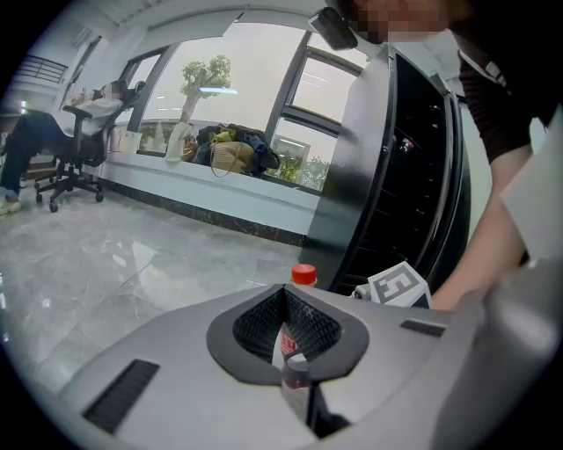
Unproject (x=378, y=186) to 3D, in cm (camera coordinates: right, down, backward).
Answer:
(24.9, -9.3, -29.4)

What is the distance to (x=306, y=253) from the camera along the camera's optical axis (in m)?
0.66

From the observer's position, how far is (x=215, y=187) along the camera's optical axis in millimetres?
813

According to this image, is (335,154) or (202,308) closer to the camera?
(202,308)

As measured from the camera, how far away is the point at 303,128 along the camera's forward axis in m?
1.01

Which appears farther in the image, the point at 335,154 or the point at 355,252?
the point at 335,154

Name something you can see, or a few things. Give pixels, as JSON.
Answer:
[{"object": "fridge", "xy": [413, 177]}]

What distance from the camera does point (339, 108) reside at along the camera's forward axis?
3.232 feet

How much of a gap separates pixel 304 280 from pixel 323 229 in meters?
0.41

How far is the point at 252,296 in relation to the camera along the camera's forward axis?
8.7 cm

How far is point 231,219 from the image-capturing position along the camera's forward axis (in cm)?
87.7

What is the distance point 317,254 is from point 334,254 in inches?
5.37

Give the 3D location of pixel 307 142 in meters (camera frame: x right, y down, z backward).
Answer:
(0.220, -0.701, -1.051)

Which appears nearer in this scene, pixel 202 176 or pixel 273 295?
pixel 273 295

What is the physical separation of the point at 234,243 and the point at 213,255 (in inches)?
7.14

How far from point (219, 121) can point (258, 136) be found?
1.847ft

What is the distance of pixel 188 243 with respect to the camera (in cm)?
59.0

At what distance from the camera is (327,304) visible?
0.240ft
